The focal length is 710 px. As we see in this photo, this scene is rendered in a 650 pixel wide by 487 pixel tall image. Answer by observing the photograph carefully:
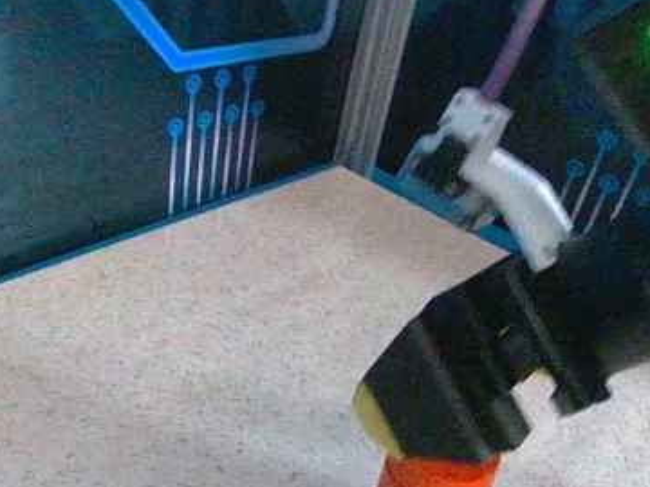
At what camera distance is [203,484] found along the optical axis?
1.376 feet

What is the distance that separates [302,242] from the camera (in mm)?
692

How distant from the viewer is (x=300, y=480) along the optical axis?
0.437 m

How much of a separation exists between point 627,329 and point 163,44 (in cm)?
47.2

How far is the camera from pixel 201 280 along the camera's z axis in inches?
23.72

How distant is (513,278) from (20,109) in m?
0.417

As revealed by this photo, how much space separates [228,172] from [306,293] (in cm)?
19.8

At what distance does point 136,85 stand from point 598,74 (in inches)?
17.68

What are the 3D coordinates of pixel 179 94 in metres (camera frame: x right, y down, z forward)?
(-0.135, -0.137, 0.646)

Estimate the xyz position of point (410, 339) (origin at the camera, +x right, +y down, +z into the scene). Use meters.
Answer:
(0.032, 0.037, 0.268)

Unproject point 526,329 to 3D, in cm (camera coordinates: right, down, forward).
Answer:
(7.3, 3.1, 25.9)

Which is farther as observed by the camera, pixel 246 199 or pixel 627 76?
pixel 246 199

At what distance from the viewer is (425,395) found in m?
0.270

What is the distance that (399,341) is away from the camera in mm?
271

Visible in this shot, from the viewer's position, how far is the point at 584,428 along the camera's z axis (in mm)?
532

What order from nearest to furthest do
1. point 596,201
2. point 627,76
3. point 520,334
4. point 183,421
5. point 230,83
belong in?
point 627,76 < point 520,334 < point 183,421 < point 230,83 < point 596,201

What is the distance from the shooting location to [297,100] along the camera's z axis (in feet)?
2.581

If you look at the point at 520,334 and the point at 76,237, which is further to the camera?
the point at 76,237

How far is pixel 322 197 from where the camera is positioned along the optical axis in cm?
78.2

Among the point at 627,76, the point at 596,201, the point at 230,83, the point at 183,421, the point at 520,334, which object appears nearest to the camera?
the point at 627,76

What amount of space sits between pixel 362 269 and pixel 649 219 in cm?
41.5

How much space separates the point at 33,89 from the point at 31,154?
53mm

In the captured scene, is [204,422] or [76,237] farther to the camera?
[76,237]
